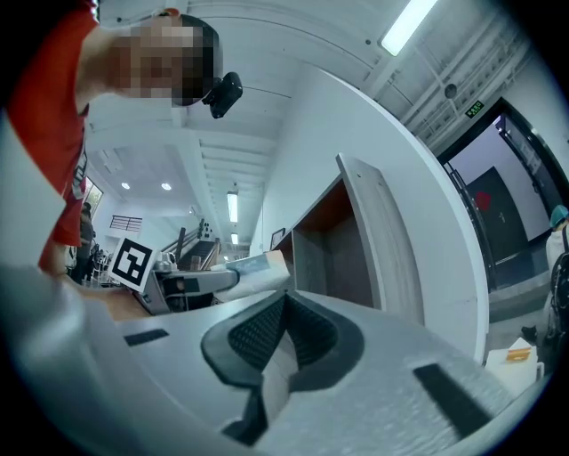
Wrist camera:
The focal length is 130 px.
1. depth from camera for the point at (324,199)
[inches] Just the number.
11.0
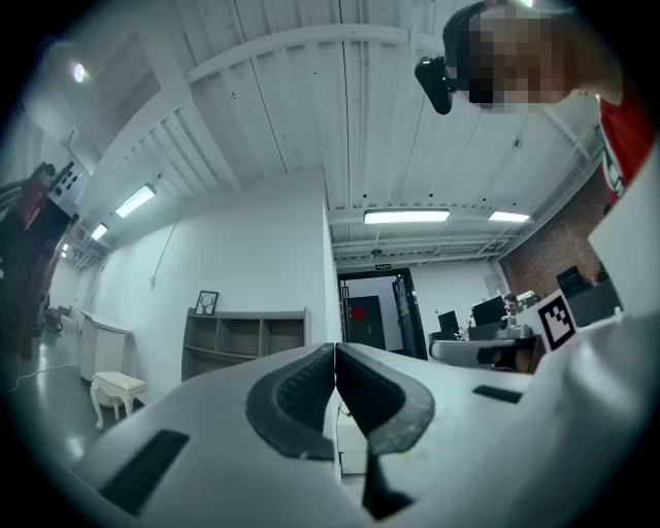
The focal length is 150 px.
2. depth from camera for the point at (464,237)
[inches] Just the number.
101.1
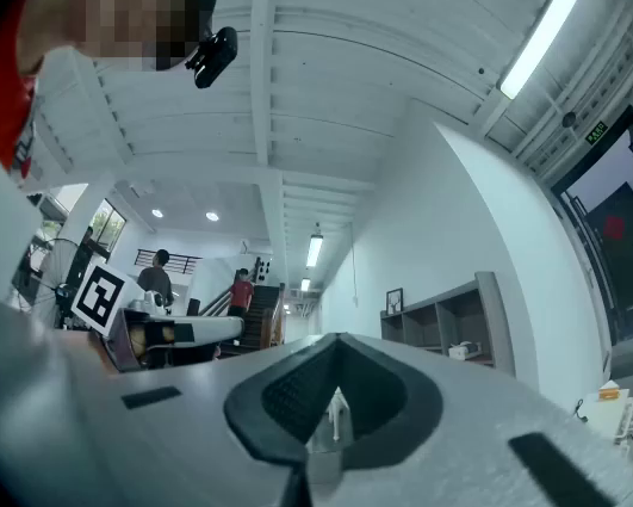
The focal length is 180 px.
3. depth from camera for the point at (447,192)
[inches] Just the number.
32.7
